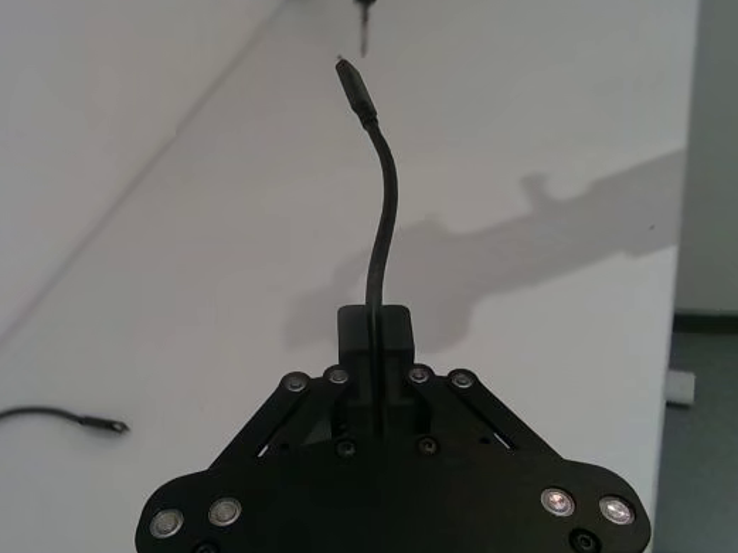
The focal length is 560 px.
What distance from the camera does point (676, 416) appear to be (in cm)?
102.4

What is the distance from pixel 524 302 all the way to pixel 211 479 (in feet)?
0.761

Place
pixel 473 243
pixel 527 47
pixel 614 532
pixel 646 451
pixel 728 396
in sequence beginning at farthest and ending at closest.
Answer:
pixel 728 396 → pixel 527 47 → pixel 473 243 → pixel 646 451 → pixel 614 532

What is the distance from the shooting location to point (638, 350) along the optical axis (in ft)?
0.873

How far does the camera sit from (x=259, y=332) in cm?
34.8

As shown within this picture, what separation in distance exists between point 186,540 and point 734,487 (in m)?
1.085

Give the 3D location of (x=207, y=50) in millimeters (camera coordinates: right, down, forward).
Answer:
(-199, -278, 683)

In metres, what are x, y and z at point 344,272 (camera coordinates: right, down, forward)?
(-0.016, -0.002, 0.360)

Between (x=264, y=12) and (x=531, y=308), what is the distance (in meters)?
0.662

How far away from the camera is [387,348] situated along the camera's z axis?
15.2 cm

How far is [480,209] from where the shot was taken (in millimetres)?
362

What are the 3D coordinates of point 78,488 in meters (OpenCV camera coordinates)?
(-0.168, 0.122, 0.313)

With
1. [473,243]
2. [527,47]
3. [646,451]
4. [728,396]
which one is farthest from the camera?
[728,396]

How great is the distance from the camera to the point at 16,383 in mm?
406

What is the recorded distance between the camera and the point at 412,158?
1.402 feet

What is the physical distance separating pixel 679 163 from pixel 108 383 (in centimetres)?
38.6

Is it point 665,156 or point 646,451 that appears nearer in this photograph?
point 646,451

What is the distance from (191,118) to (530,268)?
48.4cm

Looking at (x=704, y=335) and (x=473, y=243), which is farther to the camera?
(x=704, y=335)

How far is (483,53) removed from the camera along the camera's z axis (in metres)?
0.507

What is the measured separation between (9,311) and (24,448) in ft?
0.537

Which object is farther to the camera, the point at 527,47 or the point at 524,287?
the point at 527,47

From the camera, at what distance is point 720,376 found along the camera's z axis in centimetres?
105.1
